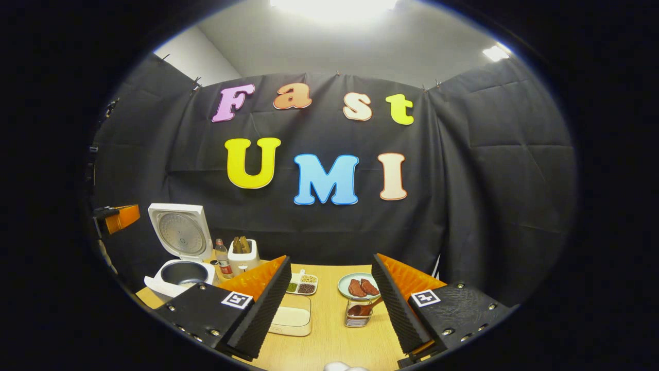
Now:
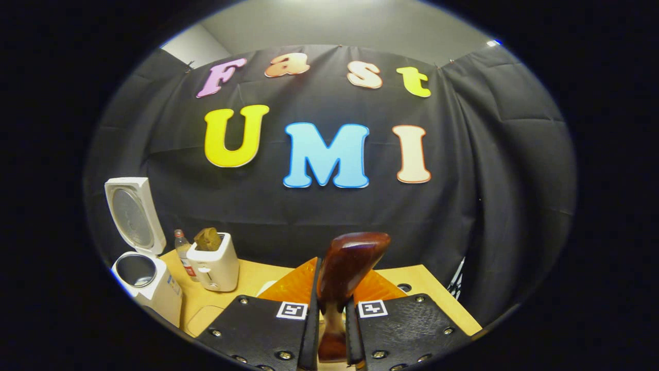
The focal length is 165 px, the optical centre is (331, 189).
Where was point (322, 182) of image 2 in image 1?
[323, 200]
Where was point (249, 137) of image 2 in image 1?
[266, 165]
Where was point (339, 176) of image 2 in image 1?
[335, 196]
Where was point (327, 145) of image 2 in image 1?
[327, 172]
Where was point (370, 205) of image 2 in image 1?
[359, 216]
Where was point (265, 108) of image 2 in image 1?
[278, 141]
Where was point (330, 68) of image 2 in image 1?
[329, 100]
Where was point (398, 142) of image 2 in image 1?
[381, 168]
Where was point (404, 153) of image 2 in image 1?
[386, 176]
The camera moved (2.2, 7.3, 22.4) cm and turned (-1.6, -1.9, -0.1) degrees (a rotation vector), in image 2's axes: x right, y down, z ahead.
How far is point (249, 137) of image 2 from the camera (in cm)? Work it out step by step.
Match in image 1: (266, 165)
Lens distortion: too large to triangulate
Depth ≈ 58.5 cm
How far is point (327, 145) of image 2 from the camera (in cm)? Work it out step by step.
Match in image 1: (327, 172)
Lens distortion: too large to triangulate
Depth ≈ 63.0 cm
